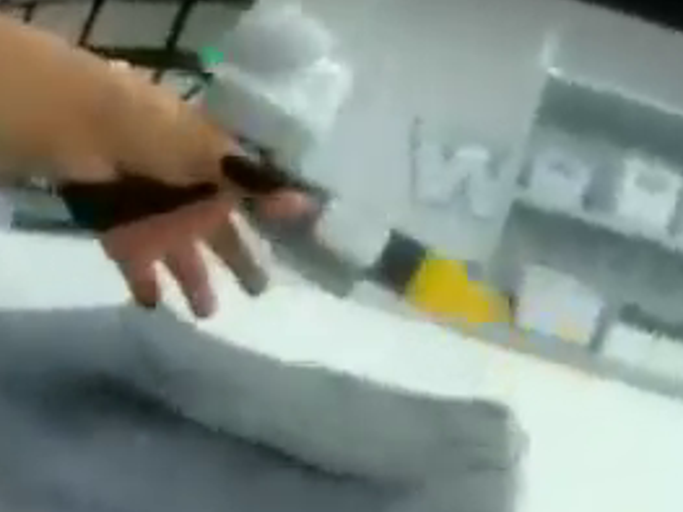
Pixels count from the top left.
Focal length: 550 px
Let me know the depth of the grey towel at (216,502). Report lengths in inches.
7.8

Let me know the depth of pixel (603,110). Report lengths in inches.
87.6

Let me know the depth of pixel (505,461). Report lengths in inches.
10.2

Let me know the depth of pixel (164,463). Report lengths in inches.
8.6

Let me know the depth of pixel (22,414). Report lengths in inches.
8.6

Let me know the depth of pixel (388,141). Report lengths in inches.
113.1

